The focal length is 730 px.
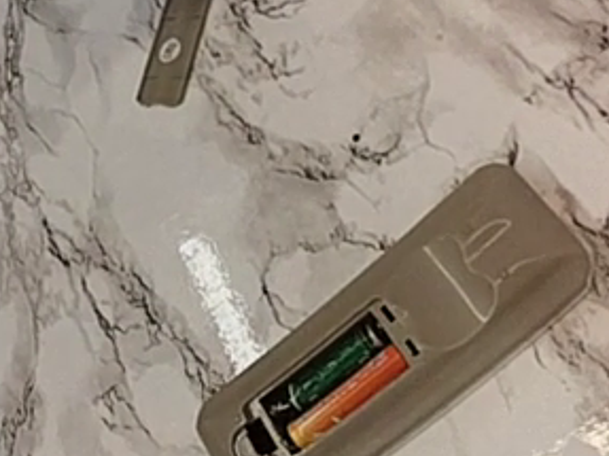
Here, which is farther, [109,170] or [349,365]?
[109,170]

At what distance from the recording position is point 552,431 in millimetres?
204

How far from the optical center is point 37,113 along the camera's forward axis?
1.108 ft

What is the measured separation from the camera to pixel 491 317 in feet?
0.659

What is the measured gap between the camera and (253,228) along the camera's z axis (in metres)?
0.267

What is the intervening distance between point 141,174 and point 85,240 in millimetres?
38

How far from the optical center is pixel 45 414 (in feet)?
0.943

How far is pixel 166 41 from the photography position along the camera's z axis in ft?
1.015

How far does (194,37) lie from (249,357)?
13.9cm

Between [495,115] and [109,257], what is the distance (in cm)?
16.3

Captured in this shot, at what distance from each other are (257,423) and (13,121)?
21.2 centimetres

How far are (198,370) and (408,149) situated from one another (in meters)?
0.108

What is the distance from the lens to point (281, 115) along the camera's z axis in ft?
0.898

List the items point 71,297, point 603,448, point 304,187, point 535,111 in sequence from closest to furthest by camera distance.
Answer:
point 603,448
point 535,111
point 304,187
point 71,297

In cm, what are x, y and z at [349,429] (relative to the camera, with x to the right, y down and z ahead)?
(1.4, 5.9, 21.0)

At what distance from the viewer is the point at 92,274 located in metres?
0.295

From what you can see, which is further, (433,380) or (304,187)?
(304,187)

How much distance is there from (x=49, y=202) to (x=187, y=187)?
7.7 centimetres

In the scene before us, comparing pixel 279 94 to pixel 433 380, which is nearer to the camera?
pixel 433 380

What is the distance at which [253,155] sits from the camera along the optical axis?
0.275 meters

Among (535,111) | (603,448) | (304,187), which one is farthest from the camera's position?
(304,187)

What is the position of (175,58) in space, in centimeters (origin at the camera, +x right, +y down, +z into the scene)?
(-5.5, -7.3, 30.5)

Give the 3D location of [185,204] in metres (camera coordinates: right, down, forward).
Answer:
(-0.046, -0.009, 0.283)
